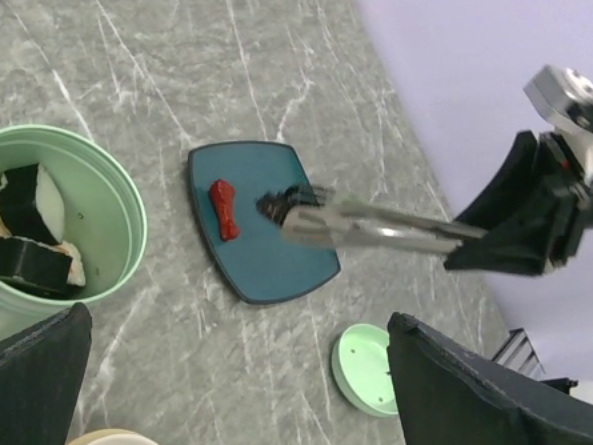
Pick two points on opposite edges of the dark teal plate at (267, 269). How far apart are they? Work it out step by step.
Real size ≈ 18.7 cm
Opposite edges: (229, 143), (290, 299)
Apparent size = √((290 - 229)² + (299 - 143)²) = 168 px
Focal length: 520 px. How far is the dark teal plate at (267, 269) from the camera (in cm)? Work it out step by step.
Depth = focal length × real size / apparent size = 520 × 18.7 / 168 = 57.9 cm
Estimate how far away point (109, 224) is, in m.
0.343
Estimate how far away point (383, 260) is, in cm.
73.6
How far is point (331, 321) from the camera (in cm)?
62.5
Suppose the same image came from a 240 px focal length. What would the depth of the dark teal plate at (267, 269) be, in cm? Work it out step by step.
Depth = focal length × real size / apparent size = 240 × 18.7 / 168 = 26.7 cm
